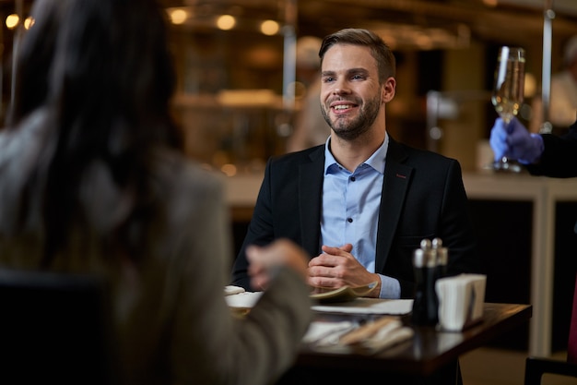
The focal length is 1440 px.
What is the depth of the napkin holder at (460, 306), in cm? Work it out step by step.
Edges: (461, 274), (460, 331)
Physical size ≈ 9.2 cm
Size in the image = √((461 - 460)² + (331 - 274)²) = 57 px
Distance from the camera = focal length × physical size / size in the image = 1440 × 9.2 / 57 = 232.4 cm
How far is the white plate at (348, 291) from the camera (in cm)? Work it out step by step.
Edges: (311, 299), (377, 285)
Physical size ≈ 11.8 cm
Size in the image = √((377 - 311)² + (299 - 285)²) = 67 px
Distance from the camera = focal length × physical size / size in the image = 1440 × 11.8 / 67 = 253.6 cm
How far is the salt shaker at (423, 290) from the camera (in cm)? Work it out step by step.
Edges: (425, 248), (424, 325)
Physical size ≈ 12.7 cm
Size in the image = √((425 - 424)² + (325 - 248)²) = 77 px
Distance from the camera = focal length × physical size / size in the image = 1440 × 12.7 / 77 = 237.5 cm
